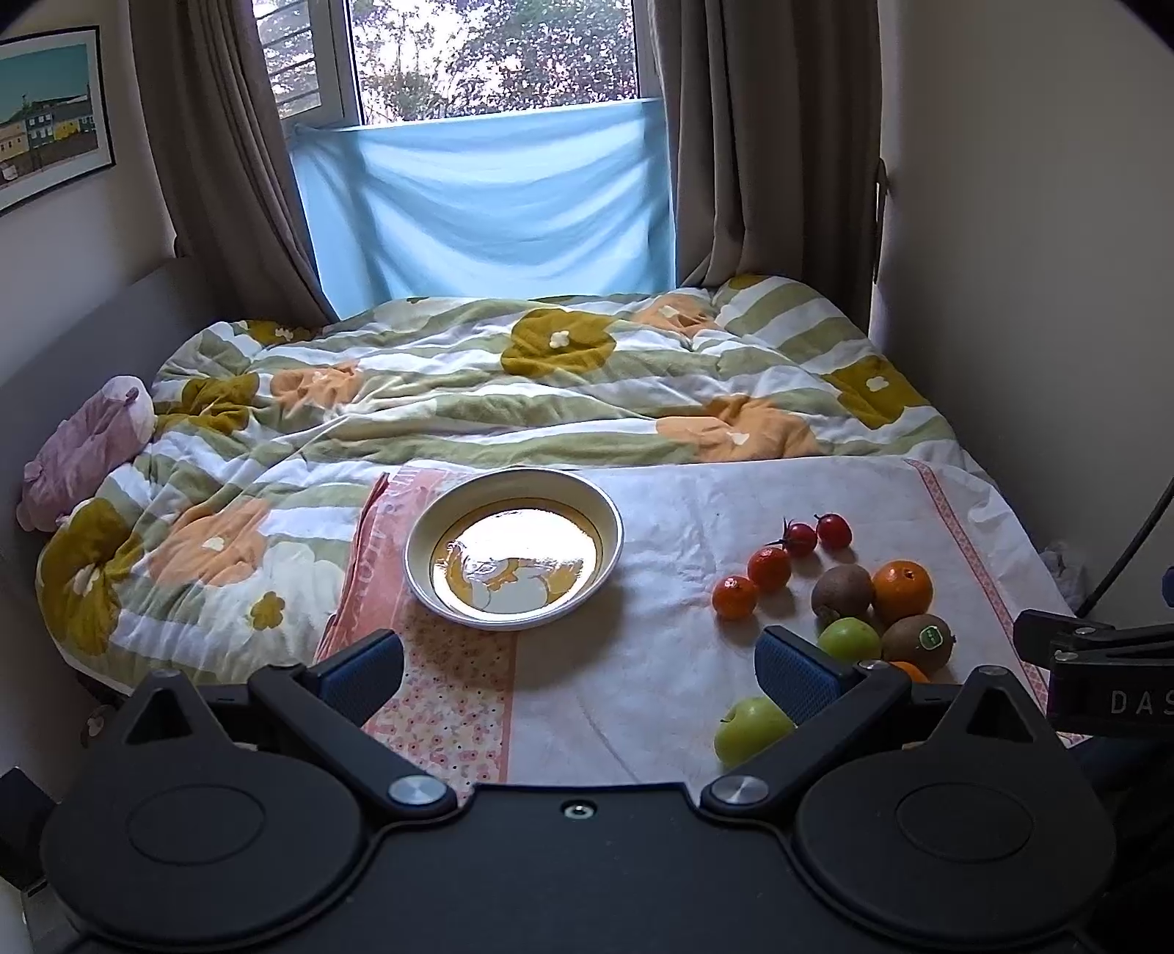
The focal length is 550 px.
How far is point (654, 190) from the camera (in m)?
1.452
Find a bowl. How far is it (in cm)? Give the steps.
Location: (519, 544)
Edges: (405, 548), (620, 548)
Size in the image = 620 - 405 = 215 px
Physical size ≈ 19.7 cm
Depth = focal length * physical size / size in the image = 550 * 19.7 / 215 = 50.4 cm
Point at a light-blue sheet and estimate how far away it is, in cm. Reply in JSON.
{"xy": [536, 203], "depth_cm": 147.9}
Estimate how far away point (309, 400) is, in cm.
109.8
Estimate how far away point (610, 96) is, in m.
1.281
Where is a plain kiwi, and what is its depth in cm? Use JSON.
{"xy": [845, 591], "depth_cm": 40.6}
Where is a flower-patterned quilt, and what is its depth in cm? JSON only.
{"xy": [205, 561], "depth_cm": 79.3}
